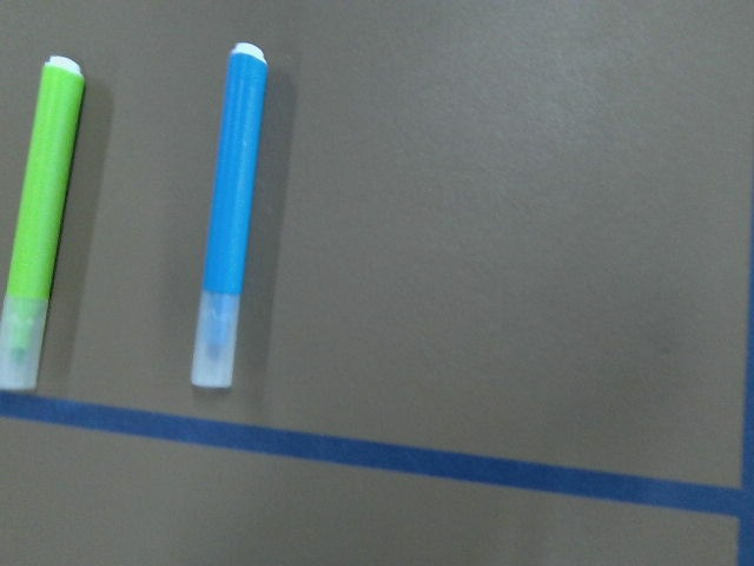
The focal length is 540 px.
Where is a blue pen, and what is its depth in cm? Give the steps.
Pixel: (213, 348)
Edge pixels: (210, 387), (250, 44)
Apparent span = √((250 - 210)² + (387 - 44)²) = 345 px
Actual span ≈ 13.3 cm
Depth = focal length · actual span / apparent span = 540 · 13.3 / 345 = 20.8 cm
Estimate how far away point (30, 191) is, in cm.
21.1
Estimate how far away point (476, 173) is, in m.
0.217
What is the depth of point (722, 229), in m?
0.209
